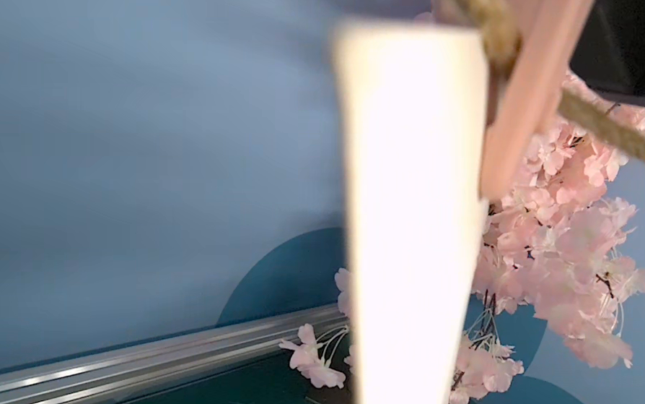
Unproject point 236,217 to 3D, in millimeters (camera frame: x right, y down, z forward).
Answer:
(-87, 21, 543)

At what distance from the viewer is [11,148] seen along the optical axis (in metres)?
0.383

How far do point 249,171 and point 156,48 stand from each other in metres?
0.142

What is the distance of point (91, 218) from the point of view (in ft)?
1.458

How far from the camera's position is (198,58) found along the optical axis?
0.441 m

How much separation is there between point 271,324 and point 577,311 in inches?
14.35

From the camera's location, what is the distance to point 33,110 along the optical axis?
383mm

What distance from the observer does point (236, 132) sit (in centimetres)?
49.4

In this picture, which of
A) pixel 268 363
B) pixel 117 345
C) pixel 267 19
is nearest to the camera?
pixel 267 19

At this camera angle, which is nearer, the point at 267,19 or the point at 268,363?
the point at 267,19

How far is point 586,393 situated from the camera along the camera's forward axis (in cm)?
66.9

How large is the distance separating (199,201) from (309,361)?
193mm

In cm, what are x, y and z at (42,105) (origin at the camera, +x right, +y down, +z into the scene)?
(-18.3, -5.3, 38.5)

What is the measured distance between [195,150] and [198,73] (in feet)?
0.209

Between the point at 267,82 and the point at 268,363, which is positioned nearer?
the point at 267,82

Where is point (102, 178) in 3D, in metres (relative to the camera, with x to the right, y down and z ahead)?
(-0.171, -0.011, 0.435)

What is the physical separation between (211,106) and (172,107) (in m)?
0.033

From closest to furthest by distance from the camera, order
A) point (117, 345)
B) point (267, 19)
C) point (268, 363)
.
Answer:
point (267, 19)
point (117, 345)
point (268, 363)

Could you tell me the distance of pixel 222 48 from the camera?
448 mm

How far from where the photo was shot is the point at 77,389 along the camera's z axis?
17.20 inches

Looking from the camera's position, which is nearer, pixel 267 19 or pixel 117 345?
pixel 267 19

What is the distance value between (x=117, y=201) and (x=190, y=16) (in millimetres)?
151

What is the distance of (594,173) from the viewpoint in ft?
1.654
